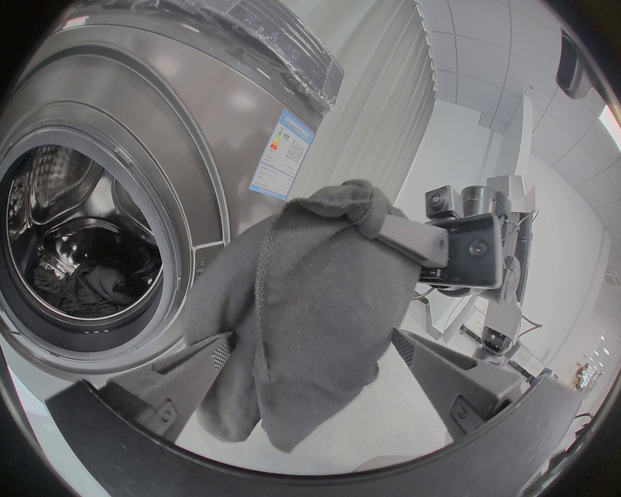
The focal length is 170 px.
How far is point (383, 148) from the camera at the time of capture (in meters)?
1.177

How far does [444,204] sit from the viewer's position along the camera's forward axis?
0.409 ft

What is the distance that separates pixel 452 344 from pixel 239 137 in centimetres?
216.9

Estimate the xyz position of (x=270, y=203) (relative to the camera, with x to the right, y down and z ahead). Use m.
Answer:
(-0.056, -0.064, 0.231)

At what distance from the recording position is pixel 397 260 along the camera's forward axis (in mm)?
94

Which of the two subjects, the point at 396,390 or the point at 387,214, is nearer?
the point at 387,214

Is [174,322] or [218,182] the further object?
[174,322]

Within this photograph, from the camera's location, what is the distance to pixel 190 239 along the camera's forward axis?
0.594ft

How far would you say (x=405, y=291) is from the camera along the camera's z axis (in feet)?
0.315

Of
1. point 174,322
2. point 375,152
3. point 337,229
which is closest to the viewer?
point 337,229

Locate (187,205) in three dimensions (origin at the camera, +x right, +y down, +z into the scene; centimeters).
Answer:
(-13.6, -4.7, 16.0)

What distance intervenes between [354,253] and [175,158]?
7.24 inches

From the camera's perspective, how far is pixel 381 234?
3.43 inches

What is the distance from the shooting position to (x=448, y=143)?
1.611m

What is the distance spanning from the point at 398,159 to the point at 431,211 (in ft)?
5.971

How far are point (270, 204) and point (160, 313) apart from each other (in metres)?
0.227

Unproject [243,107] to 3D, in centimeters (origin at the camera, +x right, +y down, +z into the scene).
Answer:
(-6.9, -14.6, 13.5)

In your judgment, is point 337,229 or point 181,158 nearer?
point 337,229

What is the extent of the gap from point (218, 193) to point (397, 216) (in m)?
0.182

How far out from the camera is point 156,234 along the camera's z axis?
14.3cm

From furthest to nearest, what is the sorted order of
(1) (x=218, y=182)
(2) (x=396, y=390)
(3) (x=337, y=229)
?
(2) (x=396, y=390), (1) (x=218, y=182), (3) (x=337, y=229)

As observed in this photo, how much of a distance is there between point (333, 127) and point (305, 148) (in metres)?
0.705

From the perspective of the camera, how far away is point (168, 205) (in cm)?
14.4
